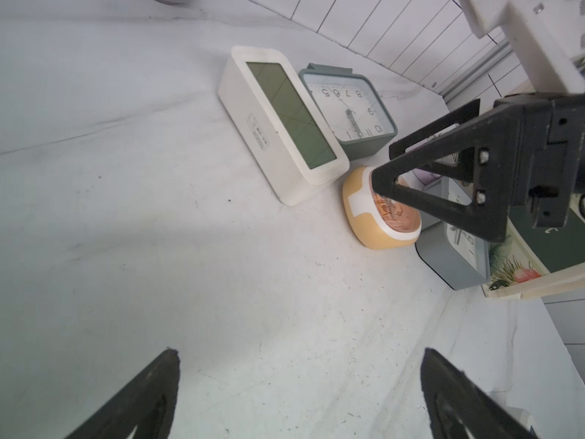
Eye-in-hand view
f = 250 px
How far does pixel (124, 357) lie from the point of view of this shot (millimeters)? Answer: ~141 mm
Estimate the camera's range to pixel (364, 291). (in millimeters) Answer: ~254 mm
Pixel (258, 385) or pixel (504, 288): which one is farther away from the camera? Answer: Pixel (504, 288)
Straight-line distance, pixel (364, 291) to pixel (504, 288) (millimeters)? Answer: ~277 mm
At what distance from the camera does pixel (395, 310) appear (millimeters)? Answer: ~268 mm
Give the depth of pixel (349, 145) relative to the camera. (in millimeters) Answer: ~282 mm
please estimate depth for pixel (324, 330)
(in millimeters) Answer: ~214 mm
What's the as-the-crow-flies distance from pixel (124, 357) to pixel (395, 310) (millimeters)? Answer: ~244 mm
